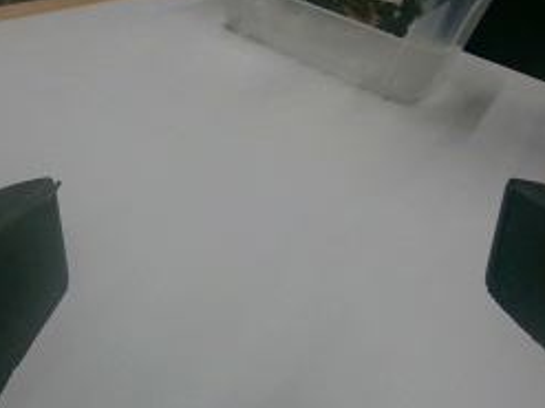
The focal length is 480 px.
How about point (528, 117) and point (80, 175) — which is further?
point (528, 117)

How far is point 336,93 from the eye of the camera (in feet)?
1.388

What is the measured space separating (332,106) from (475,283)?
0.192 m

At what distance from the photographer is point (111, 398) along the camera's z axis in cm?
17.3

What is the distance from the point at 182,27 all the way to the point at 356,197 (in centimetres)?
27.1

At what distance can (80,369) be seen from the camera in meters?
0.179

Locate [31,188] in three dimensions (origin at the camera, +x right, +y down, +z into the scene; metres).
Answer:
(-0.043, -0.003, 0.083)

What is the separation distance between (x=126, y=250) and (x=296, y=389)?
10.3 cm

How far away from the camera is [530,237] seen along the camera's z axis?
0.286 feet

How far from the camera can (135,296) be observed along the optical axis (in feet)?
0.690

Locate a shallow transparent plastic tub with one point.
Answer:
[365,27]

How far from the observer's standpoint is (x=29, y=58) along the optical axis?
35.6 centimetres

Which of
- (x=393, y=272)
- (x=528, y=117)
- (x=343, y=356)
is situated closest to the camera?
(x=343, y=356)

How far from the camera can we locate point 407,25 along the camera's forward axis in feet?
1.551

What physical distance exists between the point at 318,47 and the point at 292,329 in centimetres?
30.7

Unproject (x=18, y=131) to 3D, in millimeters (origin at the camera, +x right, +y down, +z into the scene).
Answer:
(-155, -44, 284)

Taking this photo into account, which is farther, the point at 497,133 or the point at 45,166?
the point at 497,133

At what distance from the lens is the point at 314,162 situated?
331mm
